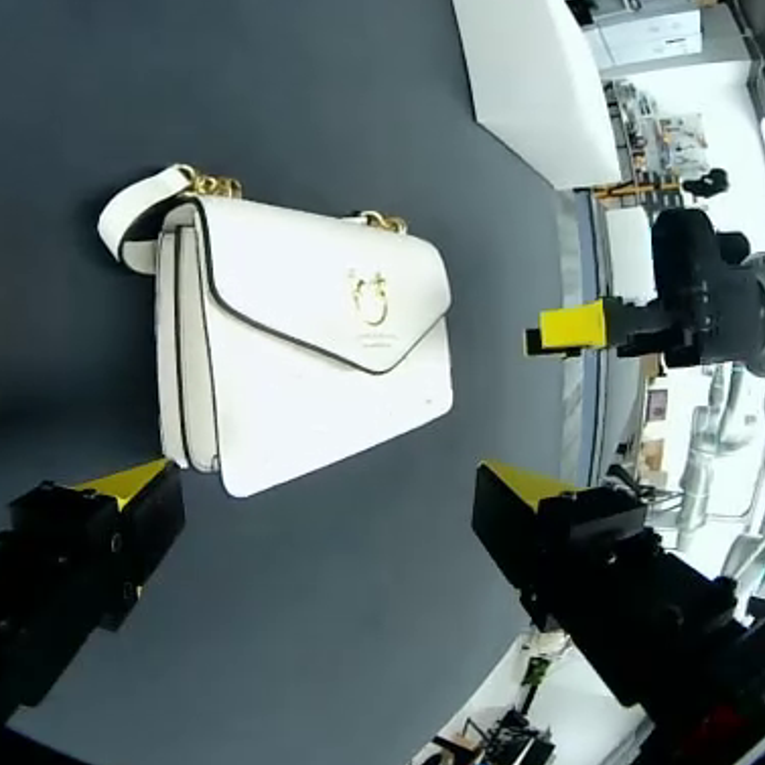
Input: In the real world, how wide is the bag near (x=297, y=348)? Write n/a for anything that's not in the picture.
Output: 142 mm.
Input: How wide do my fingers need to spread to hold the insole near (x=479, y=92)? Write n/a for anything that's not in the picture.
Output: n/a
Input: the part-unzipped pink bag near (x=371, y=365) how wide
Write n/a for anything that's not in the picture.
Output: n/a
